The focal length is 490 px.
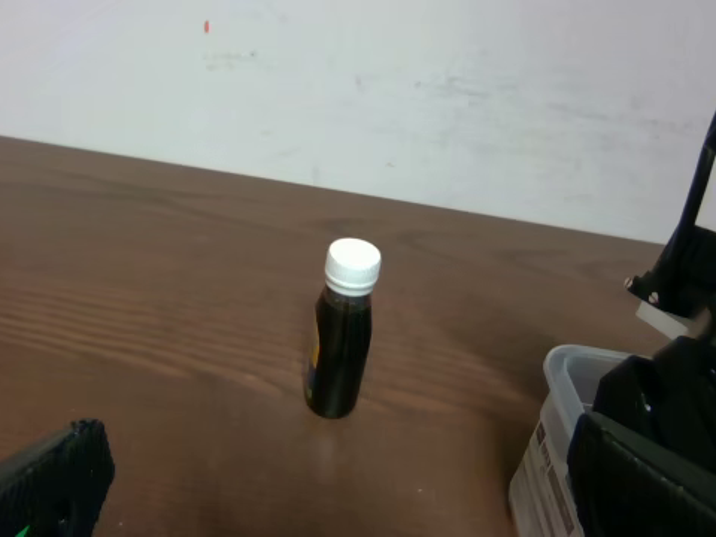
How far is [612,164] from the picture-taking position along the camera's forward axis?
0.585 m

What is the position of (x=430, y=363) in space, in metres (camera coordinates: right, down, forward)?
(0.054, 0.072, 0.372)

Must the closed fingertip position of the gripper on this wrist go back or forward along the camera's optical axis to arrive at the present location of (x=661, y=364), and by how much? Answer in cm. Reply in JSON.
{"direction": "forward", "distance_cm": 9.0}

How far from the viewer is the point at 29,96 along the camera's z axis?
0.578 meters

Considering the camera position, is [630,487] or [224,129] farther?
[224,129]

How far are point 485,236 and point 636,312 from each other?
172 millimetres

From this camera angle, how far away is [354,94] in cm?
55.9

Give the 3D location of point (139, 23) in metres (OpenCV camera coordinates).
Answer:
(-0.247, -0.277, 0.531)

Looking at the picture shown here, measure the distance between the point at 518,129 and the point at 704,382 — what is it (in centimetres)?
45.1

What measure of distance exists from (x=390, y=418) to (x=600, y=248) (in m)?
0.408

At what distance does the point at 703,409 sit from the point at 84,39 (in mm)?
653

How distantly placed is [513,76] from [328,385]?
1.375 feet

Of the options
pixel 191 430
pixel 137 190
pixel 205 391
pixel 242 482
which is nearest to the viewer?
pixel 242 482

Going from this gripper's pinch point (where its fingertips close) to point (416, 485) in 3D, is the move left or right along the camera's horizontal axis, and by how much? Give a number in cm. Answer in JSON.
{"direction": "right", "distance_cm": 4.0}

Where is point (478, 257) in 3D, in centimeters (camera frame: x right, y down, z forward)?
(12.8, -1.2, 52.9)

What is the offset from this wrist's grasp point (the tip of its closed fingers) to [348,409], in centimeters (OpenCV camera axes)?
(0.0, 5.6, 21.5)

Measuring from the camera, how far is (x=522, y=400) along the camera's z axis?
1.160 ft

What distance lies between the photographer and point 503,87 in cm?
54.6

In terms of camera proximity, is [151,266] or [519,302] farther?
[519,302]

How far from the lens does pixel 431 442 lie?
1.009ft

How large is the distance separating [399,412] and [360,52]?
397 millimetres

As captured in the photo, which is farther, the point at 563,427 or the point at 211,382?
the point at 211,382

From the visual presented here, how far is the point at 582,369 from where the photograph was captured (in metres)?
0.238

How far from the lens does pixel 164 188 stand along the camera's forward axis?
55.3 cm

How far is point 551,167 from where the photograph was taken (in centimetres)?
59.1

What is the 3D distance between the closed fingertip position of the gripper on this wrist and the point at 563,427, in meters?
0.152

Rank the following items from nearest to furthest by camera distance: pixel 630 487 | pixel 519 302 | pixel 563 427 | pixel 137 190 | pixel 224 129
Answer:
pixel 630 487 → pixel 563 427 → pixel 519 302 → pixel 137 190 → pixel 224 129
